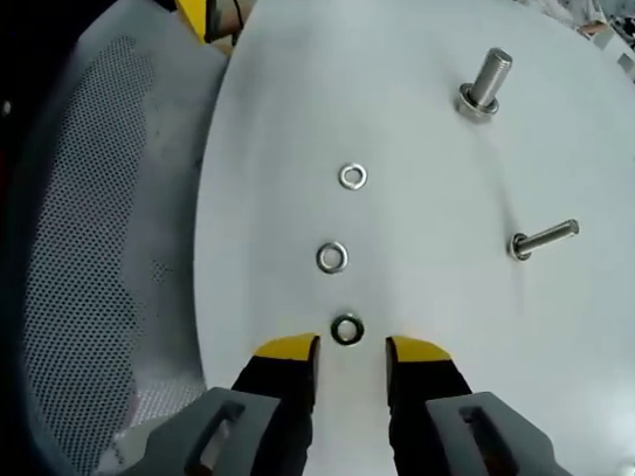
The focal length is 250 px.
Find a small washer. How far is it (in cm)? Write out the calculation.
Location: (347, 329)
Edges: (331, 329), (364, 329)
Size in the image = 364 - 331 = 33 px
Physical size ≈ 1.9 cm
Depth = focal length * physical size / size in the image = 250 * 1.9 / 33 = 14.4 cm
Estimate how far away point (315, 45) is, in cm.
20.3
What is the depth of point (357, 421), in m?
0.117
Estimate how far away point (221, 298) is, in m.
0.142
